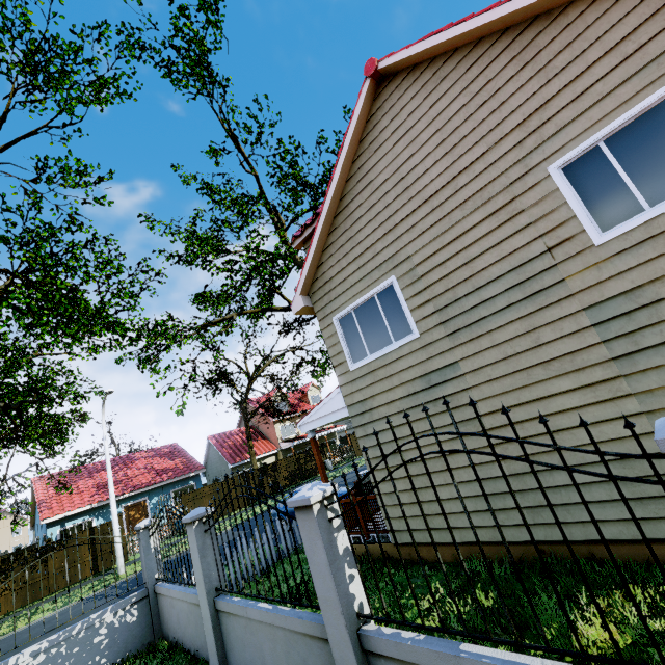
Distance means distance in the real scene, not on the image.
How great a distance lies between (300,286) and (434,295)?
3614 mm

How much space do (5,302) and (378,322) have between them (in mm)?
8790

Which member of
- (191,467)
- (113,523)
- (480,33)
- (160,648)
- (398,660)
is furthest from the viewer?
(191,467)

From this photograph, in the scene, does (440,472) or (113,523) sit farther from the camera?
(113,523)

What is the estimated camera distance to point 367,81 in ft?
22.8

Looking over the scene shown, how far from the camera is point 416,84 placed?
6.46m

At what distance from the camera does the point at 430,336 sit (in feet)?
20.9

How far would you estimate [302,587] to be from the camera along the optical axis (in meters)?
7.31

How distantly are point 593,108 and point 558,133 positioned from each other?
17.5 inches

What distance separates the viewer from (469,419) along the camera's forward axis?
589cm

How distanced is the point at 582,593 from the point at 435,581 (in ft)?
7.24

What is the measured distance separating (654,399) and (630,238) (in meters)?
2.09

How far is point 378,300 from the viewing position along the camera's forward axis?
23.8 ft

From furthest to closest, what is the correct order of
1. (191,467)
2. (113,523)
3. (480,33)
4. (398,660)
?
(191,467) → (113,523) → (480,33) → (398,660)

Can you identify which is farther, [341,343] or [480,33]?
[341,343]

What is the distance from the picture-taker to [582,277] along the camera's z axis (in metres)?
4.71

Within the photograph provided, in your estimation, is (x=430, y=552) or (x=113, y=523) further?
(x=113, y=523)

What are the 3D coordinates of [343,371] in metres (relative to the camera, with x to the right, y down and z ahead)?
(0.26, 0.93, 7.96)

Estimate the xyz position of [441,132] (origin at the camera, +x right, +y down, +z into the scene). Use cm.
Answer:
(200, -368, 612)

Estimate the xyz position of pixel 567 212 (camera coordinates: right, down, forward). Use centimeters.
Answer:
(340, -174, 481)

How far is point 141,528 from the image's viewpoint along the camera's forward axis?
25.7 feet

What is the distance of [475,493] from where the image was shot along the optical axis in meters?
5.82

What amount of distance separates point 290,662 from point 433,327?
5290mm
